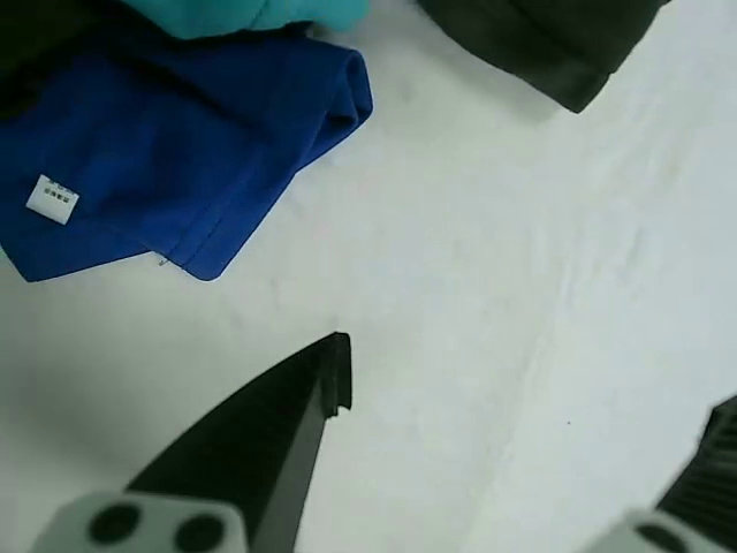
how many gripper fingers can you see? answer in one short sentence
there are two gripper fingers in view.
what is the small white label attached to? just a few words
the dark blue cloth
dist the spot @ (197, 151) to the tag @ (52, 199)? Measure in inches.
Somewhere around 2.3 in.
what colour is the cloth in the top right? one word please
black
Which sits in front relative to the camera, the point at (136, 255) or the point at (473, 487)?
The point at (136, 255), it seems.
